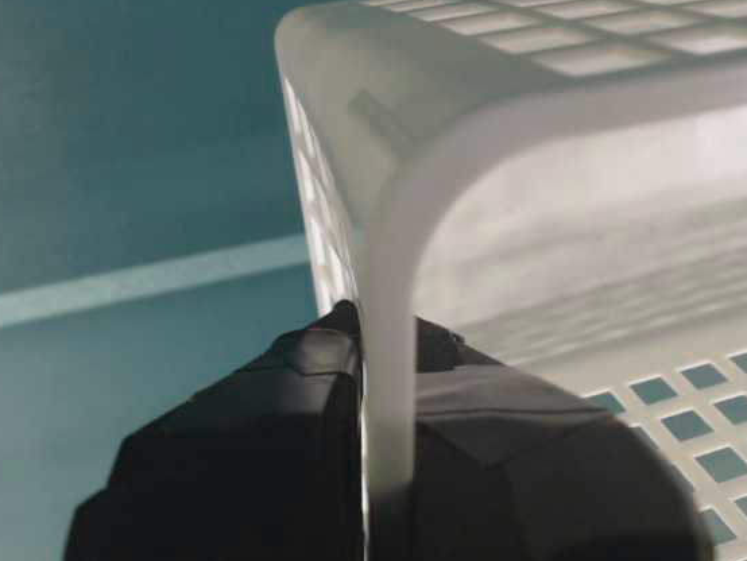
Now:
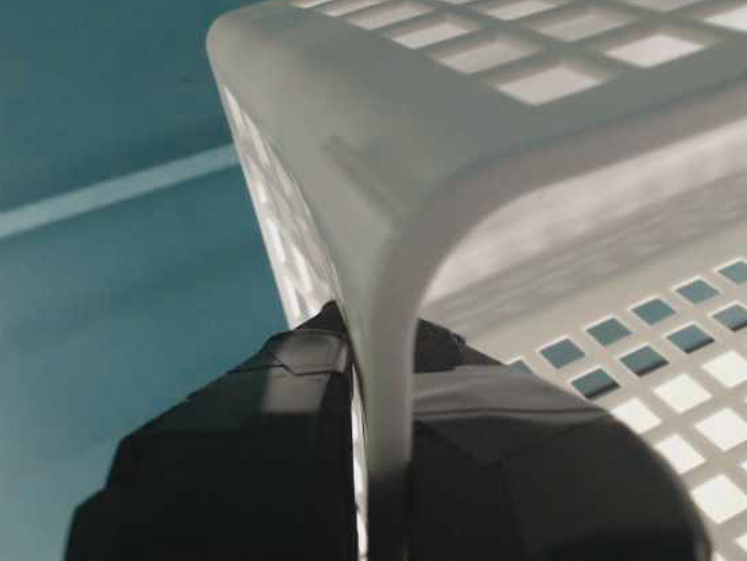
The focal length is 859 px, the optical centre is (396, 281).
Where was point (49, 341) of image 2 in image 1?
[110, 456]
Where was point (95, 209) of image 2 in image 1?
[200, 284]
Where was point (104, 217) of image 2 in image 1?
[212, 296]
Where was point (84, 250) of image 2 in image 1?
[177, 338]
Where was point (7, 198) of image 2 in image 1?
[76, 259]
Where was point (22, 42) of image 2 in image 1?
[129, 32]
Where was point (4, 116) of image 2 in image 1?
[88, 140]
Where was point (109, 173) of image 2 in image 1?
[230, 235]
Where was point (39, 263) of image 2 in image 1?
[111, 352]
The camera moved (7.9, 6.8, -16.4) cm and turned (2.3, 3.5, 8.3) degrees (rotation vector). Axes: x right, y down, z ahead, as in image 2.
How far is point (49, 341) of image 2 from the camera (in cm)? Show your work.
Same point in image 1: (110, 456)
Lens distortion: small
Without the rotation = (110, 456) rotated by (-2.3, -3.5, -8.3) degrees = (79, 541)
Shift in y = 541 - 341 = 200 px
Pixels from centre = 541 - 281 = 260 px
Depth = (focal length × move down - pixels from centre × move ahead) / shift = (859 × 6.8 - 260 × (-16.4)) / 200 = (5841.2 - (-4264)) / 200 = 10105.2 / 200 = 50.5 cm
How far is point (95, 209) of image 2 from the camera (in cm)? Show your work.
Same point in image 1: (200, 284)
Lens distortion: small
Without the rotation = (200, 284) rotated by (-2.3, -3.5, -8.3) degrees = (149, 351)
Shift in y = 351 - 209 = 142 px
Pixels from centre = 351 - 281 = 70 px
Depth = (focal length × move down - pixels from centre × move ahead) / shift = (859 × 6.8 - 70 × (-16.4)) / 142 = (5841.2 - (-1148)) / 142 = 6989.2 / 142 = 49.2 cm
